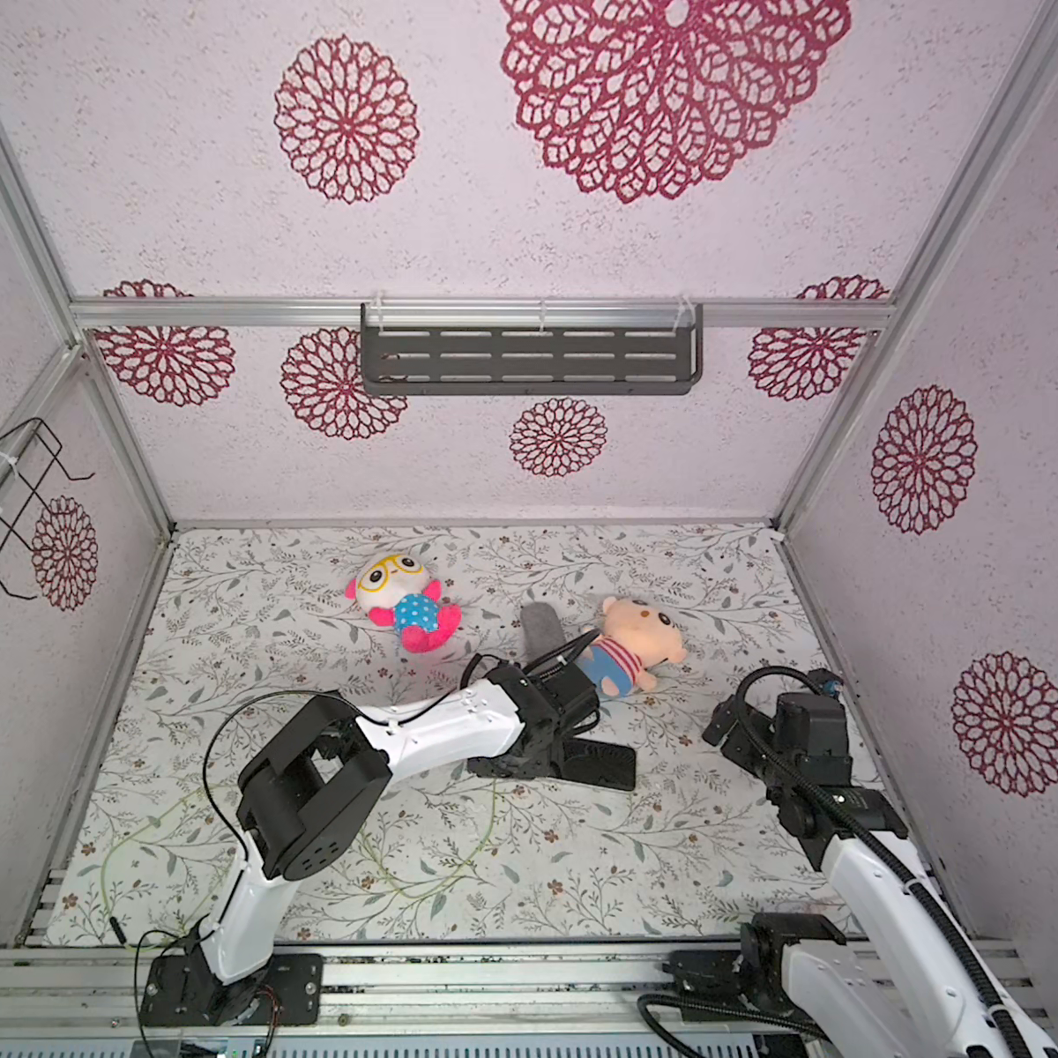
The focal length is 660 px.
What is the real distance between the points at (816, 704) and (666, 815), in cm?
32.1
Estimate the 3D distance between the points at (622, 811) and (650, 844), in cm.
5.2
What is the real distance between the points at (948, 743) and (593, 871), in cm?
51.6
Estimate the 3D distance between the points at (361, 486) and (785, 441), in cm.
75.9
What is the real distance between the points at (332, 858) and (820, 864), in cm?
42.9
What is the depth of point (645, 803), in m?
0.900
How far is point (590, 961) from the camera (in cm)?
78.6
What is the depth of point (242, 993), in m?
0.649
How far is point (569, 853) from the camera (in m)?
0.859
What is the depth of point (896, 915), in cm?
50.0
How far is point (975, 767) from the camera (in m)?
0.846
